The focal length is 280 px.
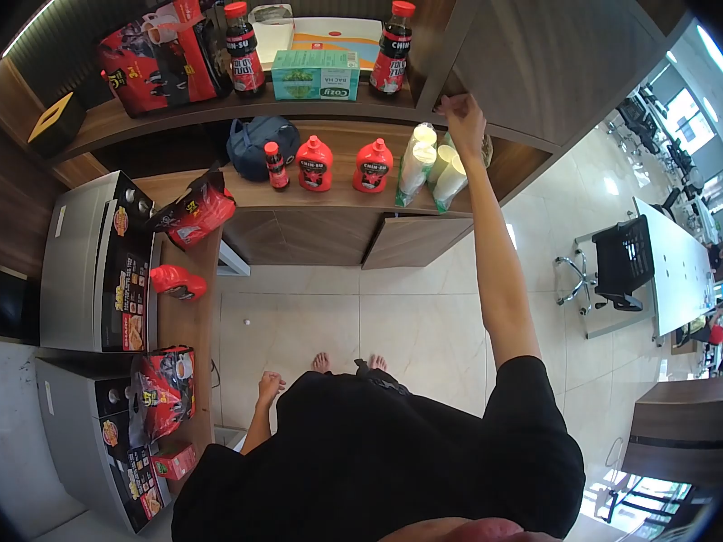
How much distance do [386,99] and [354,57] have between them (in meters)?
0.115

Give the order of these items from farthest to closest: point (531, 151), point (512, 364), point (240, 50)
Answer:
point (531, 151), point (240, 50), point (512, 364)

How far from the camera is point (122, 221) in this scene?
500mm

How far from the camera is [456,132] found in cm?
39.8

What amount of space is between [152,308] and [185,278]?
0.607 ft

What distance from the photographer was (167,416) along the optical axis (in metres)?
0.492

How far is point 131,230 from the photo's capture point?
55.7 cm

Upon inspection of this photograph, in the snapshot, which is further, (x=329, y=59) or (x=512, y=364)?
(x=329, y=59)

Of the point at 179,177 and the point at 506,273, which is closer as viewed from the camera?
the point at 506,273

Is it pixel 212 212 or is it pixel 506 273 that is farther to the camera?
pixel 212 212

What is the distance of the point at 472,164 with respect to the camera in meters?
0.387

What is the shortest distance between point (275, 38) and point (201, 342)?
823 millimetres

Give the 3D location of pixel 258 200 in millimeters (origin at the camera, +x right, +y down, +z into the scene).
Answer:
(-339, -232, 847)

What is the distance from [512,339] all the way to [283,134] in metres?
0.837

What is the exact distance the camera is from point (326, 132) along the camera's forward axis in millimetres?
885

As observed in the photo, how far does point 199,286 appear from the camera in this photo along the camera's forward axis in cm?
68.5

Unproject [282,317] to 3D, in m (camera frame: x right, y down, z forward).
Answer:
(-0.443, 0.260, 1.502)

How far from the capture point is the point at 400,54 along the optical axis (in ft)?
1.172

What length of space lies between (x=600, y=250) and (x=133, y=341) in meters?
2.414

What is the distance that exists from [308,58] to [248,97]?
14.3 cm

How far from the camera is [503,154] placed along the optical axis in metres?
0.765

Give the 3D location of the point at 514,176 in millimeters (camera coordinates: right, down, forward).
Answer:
(470, -287, 719)

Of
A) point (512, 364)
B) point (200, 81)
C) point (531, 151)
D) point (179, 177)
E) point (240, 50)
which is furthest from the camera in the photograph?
point (179, 177)
